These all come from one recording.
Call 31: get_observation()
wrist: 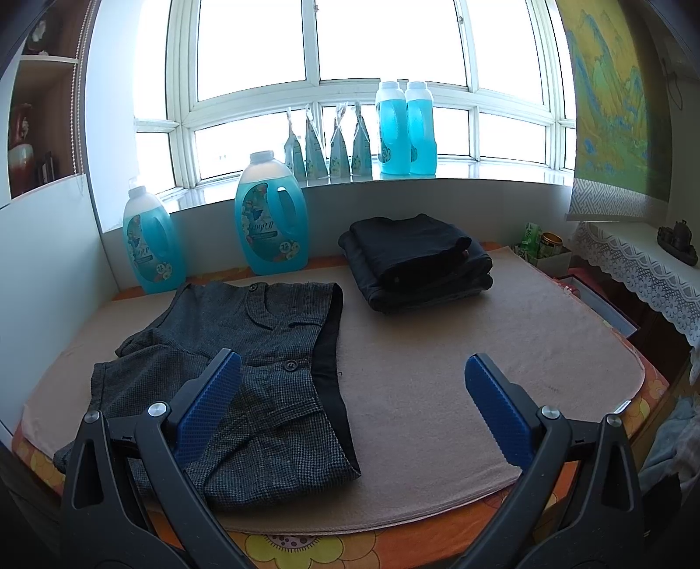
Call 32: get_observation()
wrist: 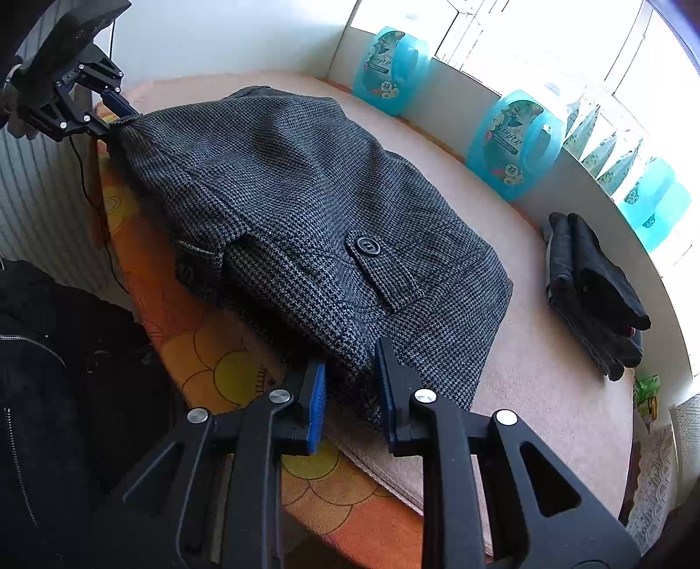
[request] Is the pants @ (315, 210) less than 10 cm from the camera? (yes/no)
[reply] No.
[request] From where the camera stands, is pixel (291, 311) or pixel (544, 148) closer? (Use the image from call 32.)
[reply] pixel (291, 311)
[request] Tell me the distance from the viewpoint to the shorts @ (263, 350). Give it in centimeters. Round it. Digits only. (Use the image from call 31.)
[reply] 33
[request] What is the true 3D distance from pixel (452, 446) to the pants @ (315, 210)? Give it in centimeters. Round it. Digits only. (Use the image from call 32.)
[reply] 12
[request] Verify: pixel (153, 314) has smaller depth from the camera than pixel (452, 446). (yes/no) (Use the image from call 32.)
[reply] No.
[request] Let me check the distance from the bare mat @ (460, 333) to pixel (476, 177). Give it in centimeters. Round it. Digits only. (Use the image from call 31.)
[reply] 45
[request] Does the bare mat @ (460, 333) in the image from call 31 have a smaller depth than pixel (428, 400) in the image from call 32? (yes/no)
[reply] No.
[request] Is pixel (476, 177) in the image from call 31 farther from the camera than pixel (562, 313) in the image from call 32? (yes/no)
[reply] Yes.
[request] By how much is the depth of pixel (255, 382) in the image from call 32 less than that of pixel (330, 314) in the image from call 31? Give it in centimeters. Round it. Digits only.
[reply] 30
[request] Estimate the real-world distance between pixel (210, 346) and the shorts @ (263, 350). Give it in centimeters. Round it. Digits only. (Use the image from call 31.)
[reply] 9
